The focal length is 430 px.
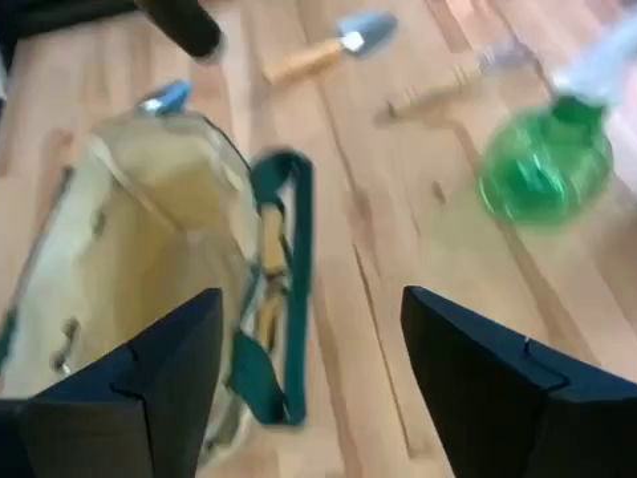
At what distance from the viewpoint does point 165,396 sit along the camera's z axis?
6.3cm

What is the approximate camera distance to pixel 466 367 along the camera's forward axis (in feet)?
0.269

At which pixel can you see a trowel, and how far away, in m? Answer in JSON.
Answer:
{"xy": [321, 49], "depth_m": 0.465}

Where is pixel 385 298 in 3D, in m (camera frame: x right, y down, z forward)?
(0.052, 0.046, 0.347)

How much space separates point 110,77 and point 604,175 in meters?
0.509

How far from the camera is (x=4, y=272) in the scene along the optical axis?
15.00 inches

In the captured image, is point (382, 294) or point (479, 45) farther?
point (479, 45)

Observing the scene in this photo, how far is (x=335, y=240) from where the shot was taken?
0.373 metres

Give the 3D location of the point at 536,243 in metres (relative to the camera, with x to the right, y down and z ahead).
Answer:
(0.174, 0.004, 0.360)

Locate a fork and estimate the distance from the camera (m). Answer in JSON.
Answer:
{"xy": [457, 81], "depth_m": 0.443}

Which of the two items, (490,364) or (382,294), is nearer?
(490,364)

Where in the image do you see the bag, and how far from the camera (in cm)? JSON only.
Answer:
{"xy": [145, 266], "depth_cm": 30.7}

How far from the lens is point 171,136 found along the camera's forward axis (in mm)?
274

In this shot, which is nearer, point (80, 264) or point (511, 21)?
point (80, 264)

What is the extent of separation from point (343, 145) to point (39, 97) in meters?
0.377

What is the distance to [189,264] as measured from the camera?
1.092 ft

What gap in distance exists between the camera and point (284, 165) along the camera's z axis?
23.3cm

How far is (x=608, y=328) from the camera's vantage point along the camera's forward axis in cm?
32.6

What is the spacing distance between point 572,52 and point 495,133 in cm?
13.5

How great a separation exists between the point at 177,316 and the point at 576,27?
1.777 feet
